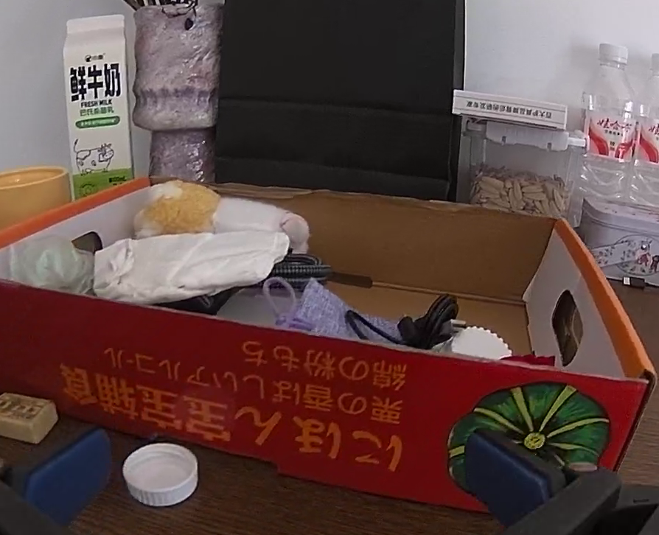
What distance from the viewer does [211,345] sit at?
0.196 metres

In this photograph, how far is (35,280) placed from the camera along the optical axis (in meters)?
0.266

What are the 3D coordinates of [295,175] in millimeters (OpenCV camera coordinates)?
(-35, -98, 574)

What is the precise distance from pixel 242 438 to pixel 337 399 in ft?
0.154

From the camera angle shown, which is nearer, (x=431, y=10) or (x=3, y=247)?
(x=3, y=247)

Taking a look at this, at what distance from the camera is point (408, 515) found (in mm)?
196

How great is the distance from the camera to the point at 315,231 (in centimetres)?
41.5

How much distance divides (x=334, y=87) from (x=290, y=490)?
0.425 meters

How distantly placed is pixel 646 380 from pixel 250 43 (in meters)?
0.511

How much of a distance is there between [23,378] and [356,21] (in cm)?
44.0

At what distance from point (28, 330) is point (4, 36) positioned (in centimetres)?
81.8

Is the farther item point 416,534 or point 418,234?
point 418,234

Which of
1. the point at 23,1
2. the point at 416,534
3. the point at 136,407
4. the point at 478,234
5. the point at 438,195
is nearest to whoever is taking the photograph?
the point at 416,534

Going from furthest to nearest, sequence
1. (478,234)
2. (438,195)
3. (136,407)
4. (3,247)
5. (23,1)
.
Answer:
(23,1), (438,195), (478,234), (3,247), (136,407)

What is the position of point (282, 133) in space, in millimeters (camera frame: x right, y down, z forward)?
(-48, -142, 567)

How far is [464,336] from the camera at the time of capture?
10.90 inches

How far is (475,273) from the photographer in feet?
1.298

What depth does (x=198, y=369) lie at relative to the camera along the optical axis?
0.203 m

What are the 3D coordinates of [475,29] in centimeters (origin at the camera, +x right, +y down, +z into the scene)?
(16.8, -27.1, 56.9)

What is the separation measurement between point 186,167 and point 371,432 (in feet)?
1.644

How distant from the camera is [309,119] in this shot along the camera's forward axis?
21.74 inches

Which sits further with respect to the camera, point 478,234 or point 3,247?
point 478,234

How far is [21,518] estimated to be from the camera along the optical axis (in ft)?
0.206
